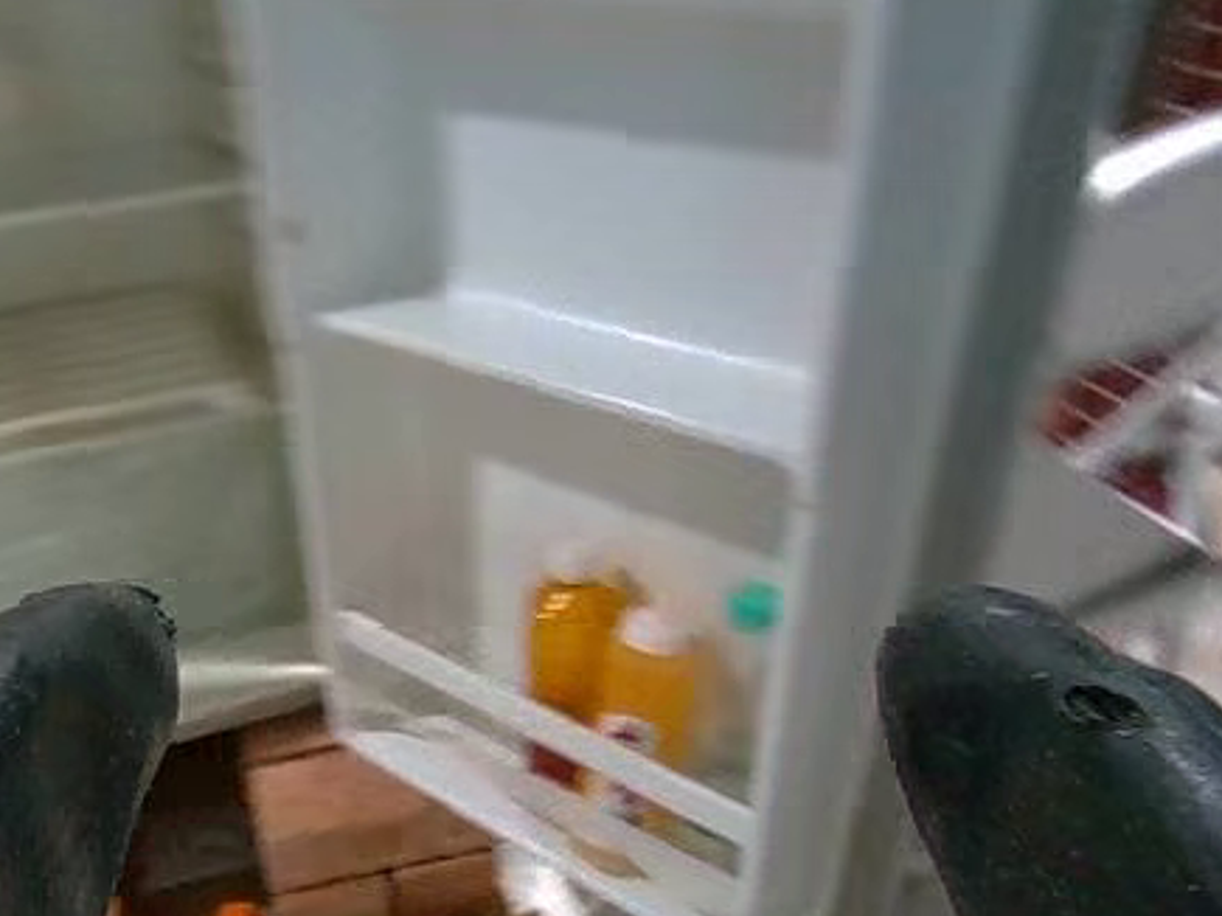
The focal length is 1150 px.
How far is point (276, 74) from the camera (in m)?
0.607
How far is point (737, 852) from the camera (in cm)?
65.2
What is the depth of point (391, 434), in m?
0.731
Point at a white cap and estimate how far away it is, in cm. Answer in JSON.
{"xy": [650, 630], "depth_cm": 66.0}
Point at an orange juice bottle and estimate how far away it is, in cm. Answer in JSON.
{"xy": [580, 602], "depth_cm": 69.1}
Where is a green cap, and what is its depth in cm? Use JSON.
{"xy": [757, 602], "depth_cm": 61.4}
